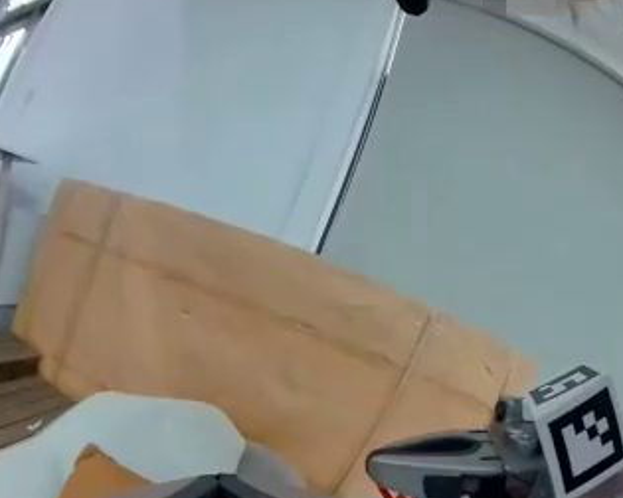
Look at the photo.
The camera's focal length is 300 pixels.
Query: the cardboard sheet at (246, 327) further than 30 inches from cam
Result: Yes
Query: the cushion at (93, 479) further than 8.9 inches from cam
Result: Yes
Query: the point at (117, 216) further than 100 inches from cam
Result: No
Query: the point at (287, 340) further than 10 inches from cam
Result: Yes
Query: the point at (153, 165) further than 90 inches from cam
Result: No
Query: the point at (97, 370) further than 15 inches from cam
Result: Yes
